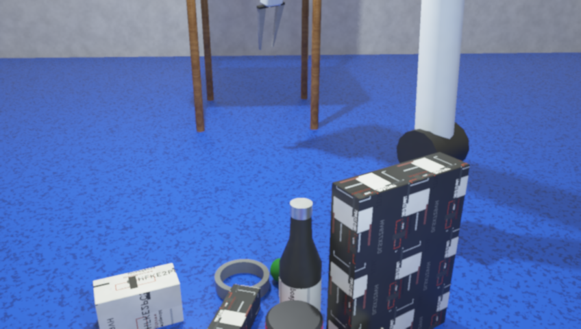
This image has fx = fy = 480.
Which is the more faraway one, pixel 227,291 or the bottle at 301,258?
pixel 227,291
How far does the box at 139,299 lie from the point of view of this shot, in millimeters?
721 mm
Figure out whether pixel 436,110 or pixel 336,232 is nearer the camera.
pixel 336,232
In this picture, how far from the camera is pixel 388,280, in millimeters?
646 mm
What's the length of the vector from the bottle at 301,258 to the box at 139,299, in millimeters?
261 mm
